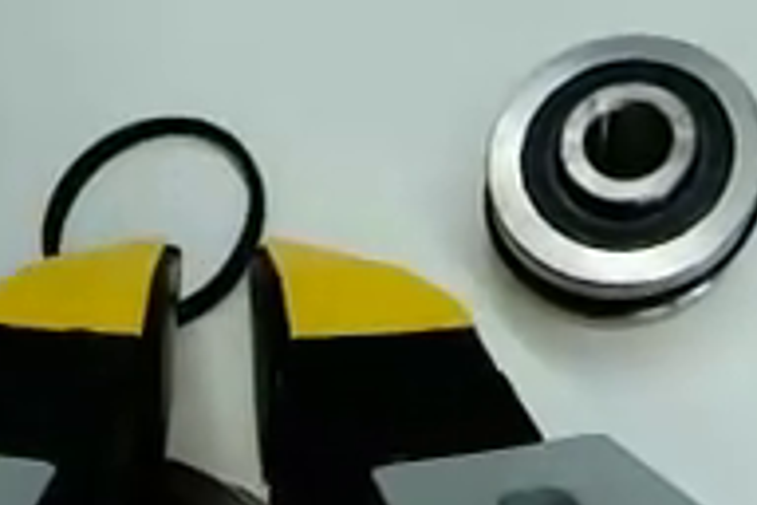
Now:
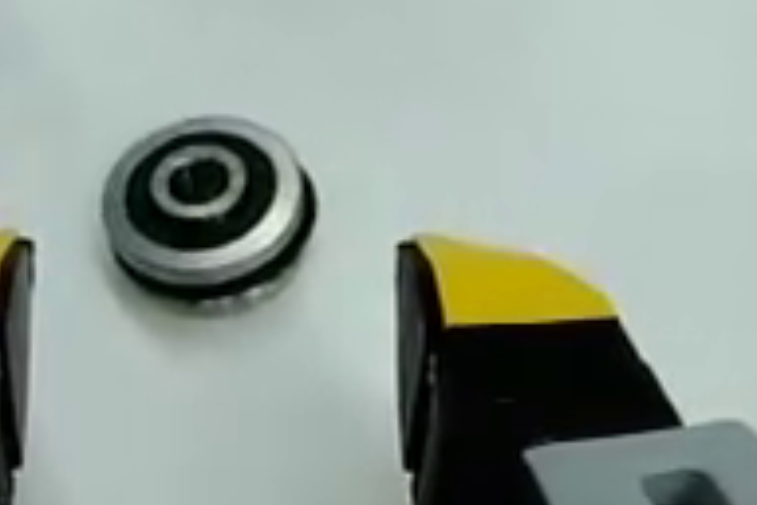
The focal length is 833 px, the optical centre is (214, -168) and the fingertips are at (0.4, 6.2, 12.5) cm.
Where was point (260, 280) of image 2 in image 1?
[705, 279]
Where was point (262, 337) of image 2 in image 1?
[694, 352]
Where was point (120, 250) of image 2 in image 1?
[512, 249]
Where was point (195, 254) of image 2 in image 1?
[633, 253]
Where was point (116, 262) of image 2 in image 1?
[504, 265]
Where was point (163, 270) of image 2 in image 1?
[583, 278]
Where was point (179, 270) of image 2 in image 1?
[608, 278]
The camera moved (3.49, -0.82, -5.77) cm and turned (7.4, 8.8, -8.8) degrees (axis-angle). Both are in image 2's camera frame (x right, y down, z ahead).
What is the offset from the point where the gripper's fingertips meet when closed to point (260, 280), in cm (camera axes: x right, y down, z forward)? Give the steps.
Match in image 1: (705, 279)
Lens distortion: too large to triangulate
Depth by eye ≈ 14.5 cm
Right of the camera ≈ 0.9 cm
Down from the camera ≈ 8.7 cm
From the fingertips = (right, down, depth) - fingertips = (0.9, 8.7, 14.5) - (0.4, 6.2, 12.5) = (0.5, 2.5, 2.0) cm
Is that point where the fingertips would close? no
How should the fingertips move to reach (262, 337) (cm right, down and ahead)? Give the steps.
Match in image 1: (694, 352)
Lens distortion: too large to triangulate
Depth by eye ≈ 14.3 cm
Right of the camera ≈ 0.9 cm
Down from the camera ≈ 10.0 cm
From the fingertips = (right, down, depth) - fingertips = (0.9, 10.0, 14.3) - (0.4, 6.2, 12.5) = (0.5, 3.8, 1.8) cm
Is that point where the fingertips would close? no
